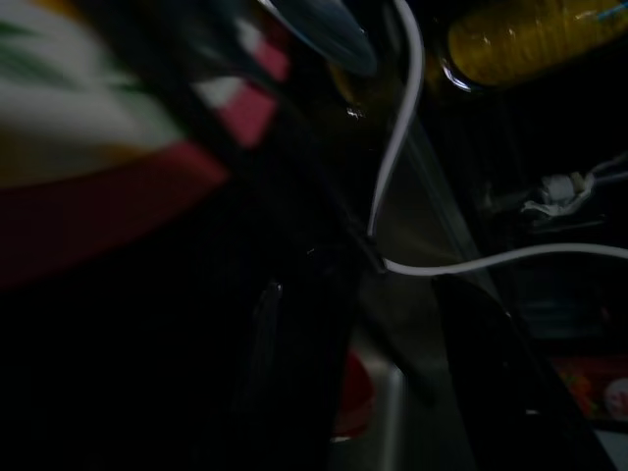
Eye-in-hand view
Quick one: the spot at <577, 19> or the spot at <609, 386>, which is farther out from the camera? Comparing the spot at <577, 19> and the spot at <609, 386>, the more distant object is the spot at <609, 386>.
how far apart the spot at <582, 55> and the spot at <504, 78> The distance of the spot at <582, 55> from the spot at <504, 78> is about 2.5 inches.
Tell me the distance between the spot at <510, 23> and the spot at <609, 386>. In the real scene, the spot at <510, 23> and the spot at <609, 386> are separated by 21.4 inches, point to point.
How far apart, point to point, are the spot at <408, 149> and the spot at <577, 19>? The 3D distance between the spot at <408, 149> and the spot at <577, 19> comes to 6.8 inches.
how far away is the spot at <431, 96> from the camera in this shot From where the picture was taken, the spot at <431, 96> is about 15.8 inches away.
Depth estimate for the spot at <510, 23>, please. The scene depth at the spot at <510, 23> is 14.0 inches.
